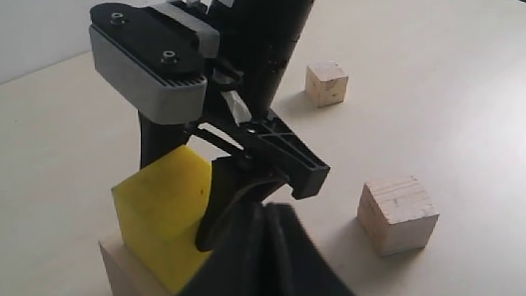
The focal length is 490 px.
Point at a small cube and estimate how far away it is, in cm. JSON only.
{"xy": [397, 215], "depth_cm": 42.9}
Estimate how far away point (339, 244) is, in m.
0.460
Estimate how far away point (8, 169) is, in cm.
52.3
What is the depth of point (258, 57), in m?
0.288
